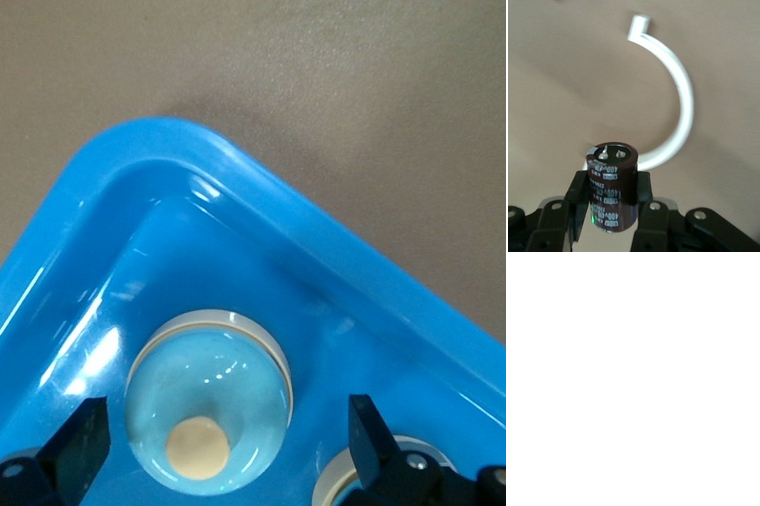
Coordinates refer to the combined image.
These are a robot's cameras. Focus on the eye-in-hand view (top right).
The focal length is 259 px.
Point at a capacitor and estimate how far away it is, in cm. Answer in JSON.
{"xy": [612, 186], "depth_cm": 13.9}
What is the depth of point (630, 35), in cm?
28.1
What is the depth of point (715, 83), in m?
0.27
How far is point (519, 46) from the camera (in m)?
0.32
